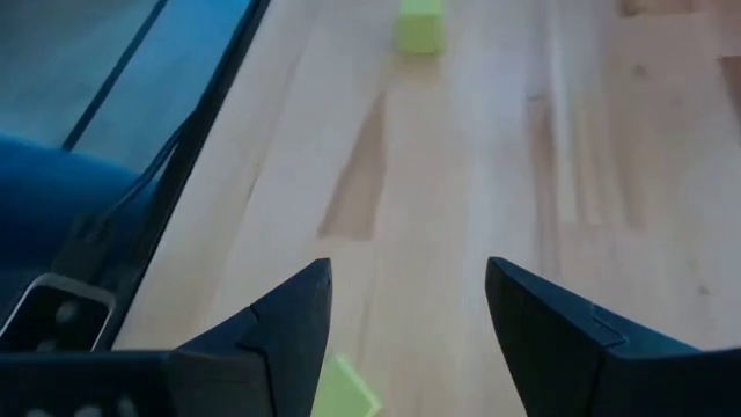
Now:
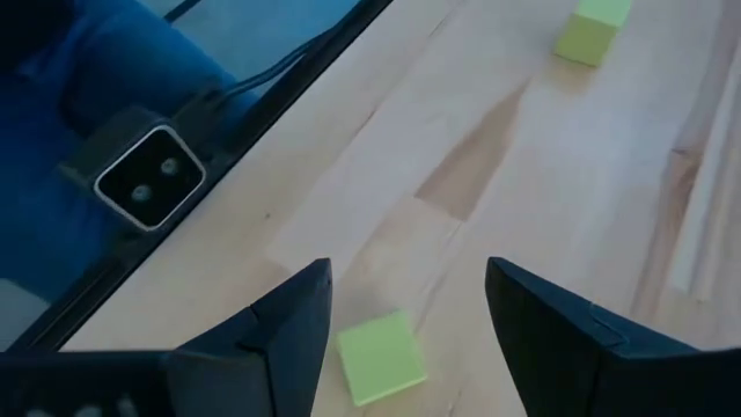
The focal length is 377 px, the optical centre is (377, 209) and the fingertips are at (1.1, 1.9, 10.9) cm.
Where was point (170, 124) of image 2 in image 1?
[53, 271]
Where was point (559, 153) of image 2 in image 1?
[433, 141]
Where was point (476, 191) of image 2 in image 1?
[372, 208]
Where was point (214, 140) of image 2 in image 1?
[115, 259]
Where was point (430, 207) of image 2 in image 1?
[336, 240]
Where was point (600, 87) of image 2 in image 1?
[449, 68]
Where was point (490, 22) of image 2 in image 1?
[335, 44]
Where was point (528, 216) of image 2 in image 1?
[425, 211]
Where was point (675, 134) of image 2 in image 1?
[524, 85]
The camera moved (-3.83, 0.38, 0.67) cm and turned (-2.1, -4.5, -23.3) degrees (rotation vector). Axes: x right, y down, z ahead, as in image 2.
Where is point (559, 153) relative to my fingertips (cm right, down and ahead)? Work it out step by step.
Match in image 1: (433, 141)
Lens distortion: small
Corrected for the turn = (433, 141) rotated by (2.1, 4.5, 23.3) degrees = (489, 160)
Shift in x = 489 - 559 = -70 px
Pixels from centre = 489 - 377 = 112 px
Depth = (focal length · move right - pixels from centre · move ahead) / shift = (377 · (-3.83) - 112 · 0.67) / (-70) = (-1443.91 - 75.04) / (-70) = -1518.95 / (-70) = 21.7 cm
Right of the camera = (x - centre x) · depth / focal length = (559 - 377) · 21.7 / 377 = 10.5 cm
Down from the camera = (y - centre y) · depth / focal length = (153 - 209) · 21.7 / 377 = -3.2 cm
Offset = (right, down, depth) - fingertips = (10.5, -3.2, 21.7) - (1.1, 1.9, 10.9) = (9.4, -5.1, 10.8) cm
Would closing now pinch that exact spot? no
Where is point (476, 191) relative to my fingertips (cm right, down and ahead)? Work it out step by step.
Match in image 1: (372, 208)
Lens distortion: small
Corrected for the turn = (372, 208) rotated by (2.1, 4.5, 23.3) degrees = (404, 199)
Shift in x = 404 - 476 = -72 px
Pixels from centre = 404 - 377 = 27 px
Depth = (focal length · move right - pixels from centre · move ahead) / shift = (377 · (-3.83) - 27 · 0.67) / (-72) = (-1443.91 - 18.09) / (-72) = -1462 / (-72) = 20.3 cm
Right of the camera = (x - centre x) · depth / focal length = (476 - 377) · 20.3 / 377 = 5.3 cm
Down from the camera = (y - centre y) · depth / focal length = (191 - 209) · 20.3 / 377 = -1.0 cm
Offset = (right, down, depth) - fingertips = (5.3, -1.0, 20.3) - (1.1, 1.9, 10.9) = (4.2, -2.9, 9.4) cm
Would closing now pinch that exact spot? no
